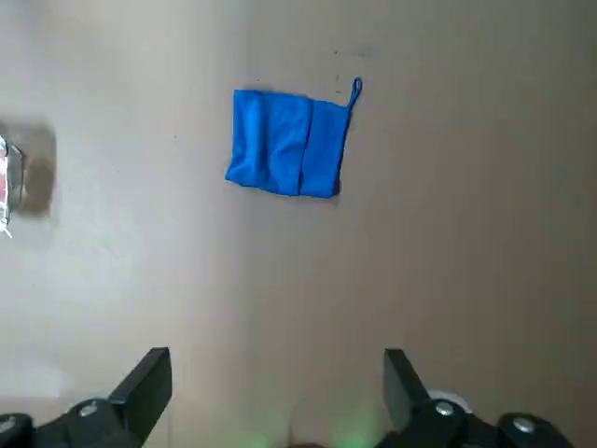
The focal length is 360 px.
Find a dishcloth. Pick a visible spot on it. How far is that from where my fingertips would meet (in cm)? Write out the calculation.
Where the fingertips would meet: pixel (279, 352), depth ≈ 15.6 cm
Dishcloth: pixel (290, 143), depth ≈ 55.1 cm
Forward = object depth − fingertip depth = 55.1 − 15.6 = 39.5 cm
Right of the fingertips ≈ -0.5 cm
Down from the fingertips ≈ -18.0 cm
Straight-line distance = √(forward² + right² + down²) = √(39.5² + (-0.5)² + (-18.0)²) = 43.4 cm
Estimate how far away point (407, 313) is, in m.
0.602
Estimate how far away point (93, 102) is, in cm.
55.7
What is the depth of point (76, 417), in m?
0.093
